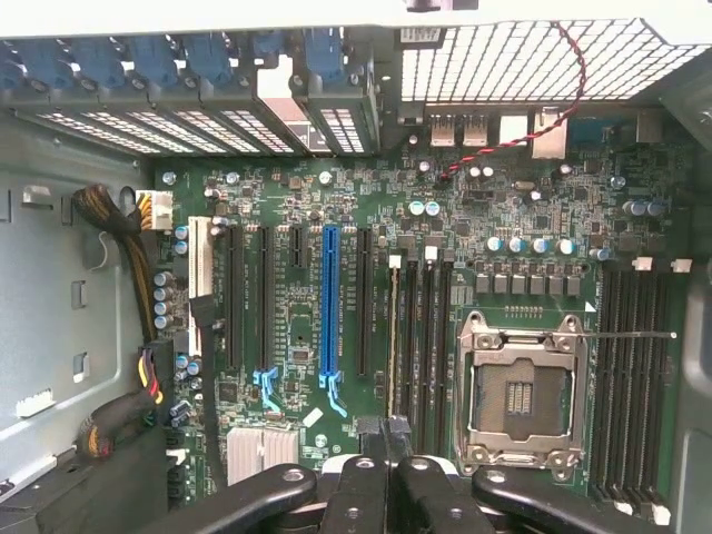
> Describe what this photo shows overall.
The photo looks down into an open computer case with a green motherboard inside. The board has a processor socket, memory slots, expansion slots and many small components, with bundled cables on the left. Black gripper parts reach in from the bottom edge.
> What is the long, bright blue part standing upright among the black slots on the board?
An expansion card slot
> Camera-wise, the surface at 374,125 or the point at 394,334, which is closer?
The surface at 374,125.
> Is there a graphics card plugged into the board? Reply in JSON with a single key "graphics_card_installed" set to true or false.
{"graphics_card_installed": false}
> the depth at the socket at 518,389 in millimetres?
263mm.
